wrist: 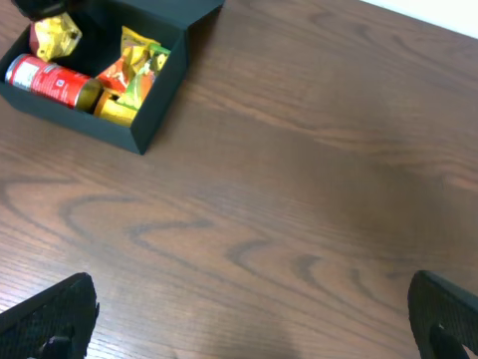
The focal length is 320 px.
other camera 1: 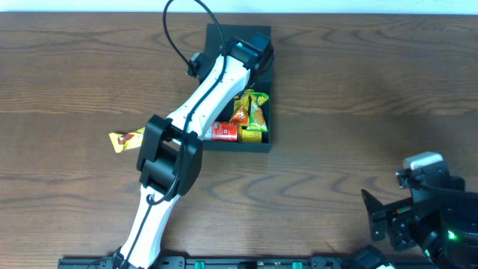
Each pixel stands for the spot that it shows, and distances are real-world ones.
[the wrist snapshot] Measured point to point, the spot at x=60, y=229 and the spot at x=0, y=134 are one hundred sixty-nine millimetres apart.
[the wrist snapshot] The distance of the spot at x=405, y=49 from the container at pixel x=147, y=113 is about five hundred five millimetres.
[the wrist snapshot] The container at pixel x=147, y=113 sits four hundred thirty-six millimetres from the camera.
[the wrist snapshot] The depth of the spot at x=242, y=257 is four hundred forty-two millimetres.
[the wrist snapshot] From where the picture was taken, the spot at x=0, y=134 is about four hundred sixty-five millimetres away.
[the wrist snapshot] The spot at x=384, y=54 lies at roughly five hundred ninety-nine millimetres from the camera.
